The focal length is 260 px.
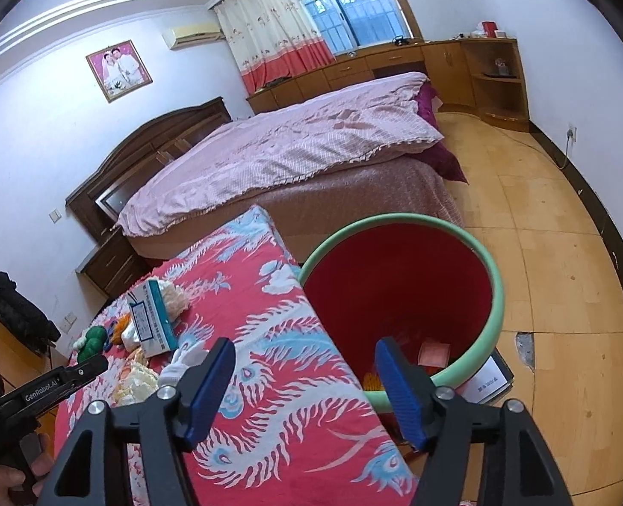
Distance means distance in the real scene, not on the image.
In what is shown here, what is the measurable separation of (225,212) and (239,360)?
0.820m

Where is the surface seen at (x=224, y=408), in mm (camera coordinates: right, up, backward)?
(-76, -135, -191)

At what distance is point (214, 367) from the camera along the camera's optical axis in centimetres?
9.0

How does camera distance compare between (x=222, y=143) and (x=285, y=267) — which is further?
(x=222, y=143)

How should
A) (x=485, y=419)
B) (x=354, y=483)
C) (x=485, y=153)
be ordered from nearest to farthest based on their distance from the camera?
(x=485, y=419)
(x=354, y=483)
(x=485, y=153)

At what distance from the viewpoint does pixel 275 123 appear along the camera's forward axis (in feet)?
5.612

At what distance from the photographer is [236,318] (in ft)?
0.901

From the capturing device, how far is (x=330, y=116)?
109.1 centimetres

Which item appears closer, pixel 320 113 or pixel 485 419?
pixel 485 419

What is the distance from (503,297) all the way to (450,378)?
9.3 centimetres

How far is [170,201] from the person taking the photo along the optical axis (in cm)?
124.0

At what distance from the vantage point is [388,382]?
9.6 centimetres

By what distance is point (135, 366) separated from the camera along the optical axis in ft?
0.723

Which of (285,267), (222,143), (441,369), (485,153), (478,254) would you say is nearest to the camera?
(478,254)

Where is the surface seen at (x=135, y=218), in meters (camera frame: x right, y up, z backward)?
(-1.156, 0.253, -1.448)

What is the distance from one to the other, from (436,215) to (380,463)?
65.6 cm

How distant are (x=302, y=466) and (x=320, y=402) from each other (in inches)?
2.00

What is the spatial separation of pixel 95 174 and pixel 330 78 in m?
2.576

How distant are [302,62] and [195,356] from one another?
3.446 metres

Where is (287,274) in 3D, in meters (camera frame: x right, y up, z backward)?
(-0.027, -0.024, -0.298)

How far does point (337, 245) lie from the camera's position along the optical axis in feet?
1.156

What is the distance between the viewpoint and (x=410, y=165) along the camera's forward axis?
62.5cm

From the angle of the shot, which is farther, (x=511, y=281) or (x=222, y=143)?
(x=222, y=143)
